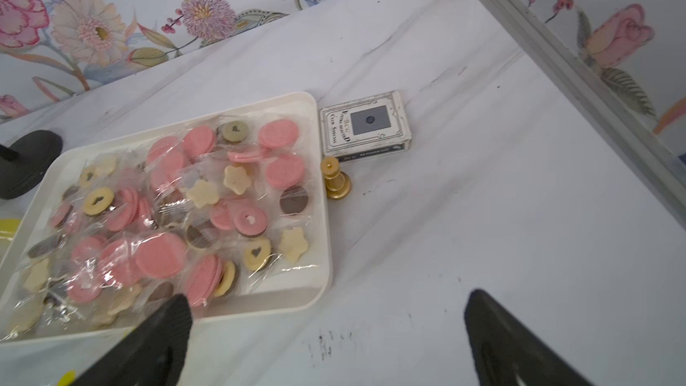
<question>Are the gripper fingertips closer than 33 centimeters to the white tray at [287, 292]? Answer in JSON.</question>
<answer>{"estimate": true}</answer>
